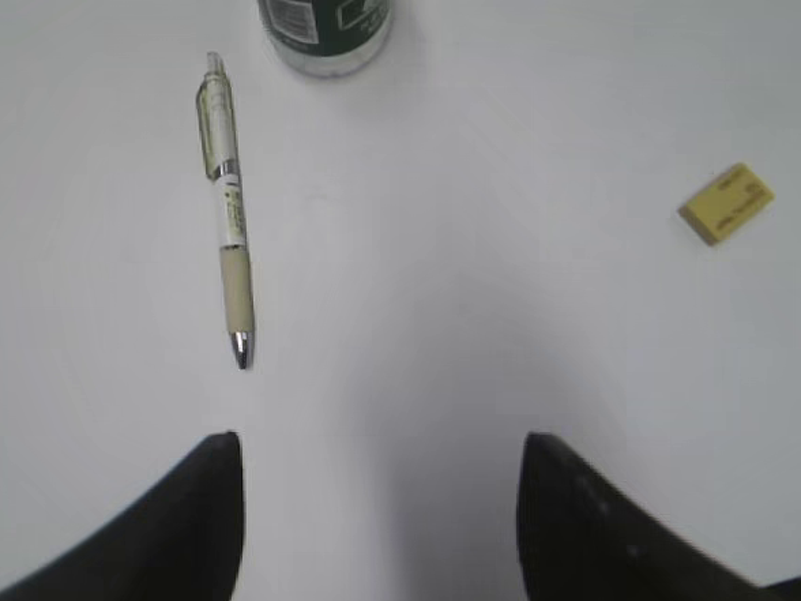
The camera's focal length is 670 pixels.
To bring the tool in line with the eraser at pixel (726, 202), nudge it right.
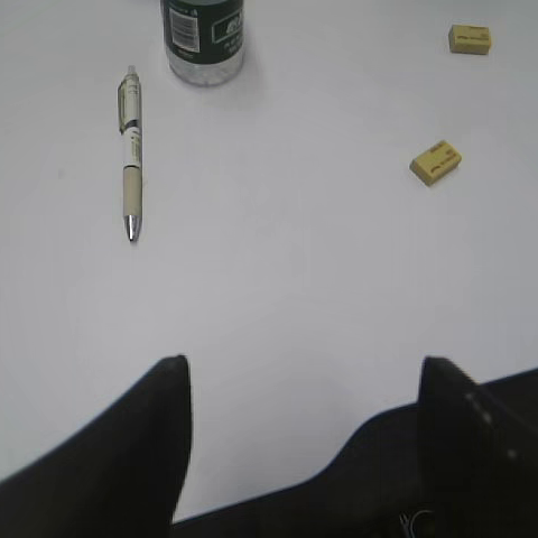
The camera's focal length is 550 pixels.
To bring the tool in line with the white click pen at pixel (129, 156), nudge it left.
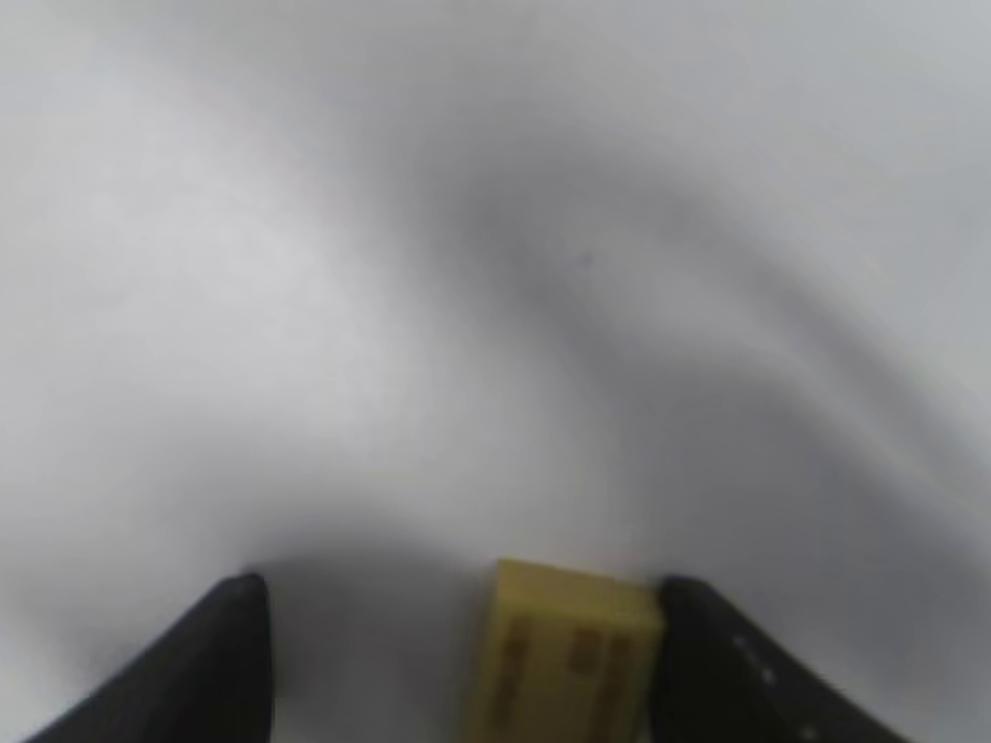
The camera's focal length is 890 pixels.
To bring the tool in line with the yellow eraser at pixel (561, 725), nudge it right.
